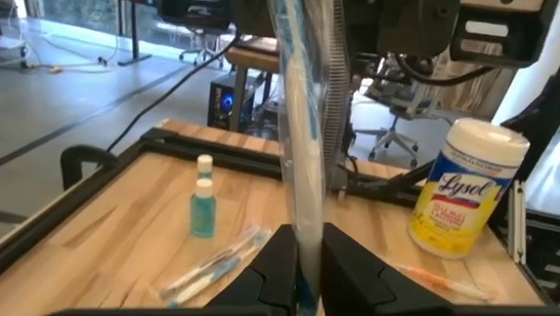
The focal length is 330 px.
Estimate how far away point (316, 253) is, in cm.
9.2
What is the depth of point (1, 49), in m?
3.464
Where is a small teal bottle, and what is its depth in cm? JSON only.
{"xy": [202, 197], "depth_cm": 46.2}
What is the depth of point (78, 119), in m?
2.706
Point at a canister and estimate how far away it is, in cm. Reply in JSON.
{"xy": [466, 189], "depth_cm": 49.0}
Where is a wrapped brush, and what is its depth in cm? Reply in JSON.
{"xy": [302, 142], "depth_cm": 9.3}
